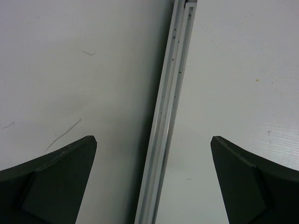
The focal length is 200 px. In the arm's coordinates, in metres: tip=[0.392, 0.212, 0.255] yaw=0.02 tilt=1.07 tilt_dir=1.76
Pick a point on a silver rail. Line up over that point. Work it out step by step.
Silver rail: at (169, 97)
Where the gripper would land: (195, 146)
Error right in the image ≈ -0.060 m
Error up in the image ≈ 0.113 m
Image right, in the arm's axes = (cos(yaw), sin(yaw)) = (cos(0.02), sin(0.02)) = (1.000, 0.020)
Image up, in the arm's axes = (-sin(yaw), cos(yaw)) = (-0.020, 1.000)
Move = error right × image right + error up × image up = -0.060 × (1.000, 0.020) + 0.113 × (-0.020, 1.000) = (-0.062, 0.112) m
New position = tip + move = (0.392, 0.212) + (-0.062, 0.112) = (0.330, 0.324) m
Length of the move = √((-0.062)² + 0.112²) = 0.128 m
Lined up already (within 0.02 m)? 0.128 ≥ 0.02, so no
